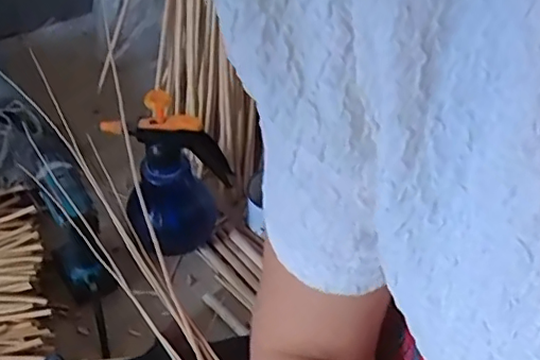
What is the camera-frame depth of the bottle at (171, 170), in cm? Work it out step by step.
Edges: (167, 93), (164, 255)
Actual size across the line of sight ≈ 23.7 cm
Size in the image = √((167 − 164)² + (255 − 93)²) = 162 px
Focal length ≈ 600 px
Depth = focal length × actual size ÷ size in the image = 600 × 23.7 ÷ 162 = 87.8 cm
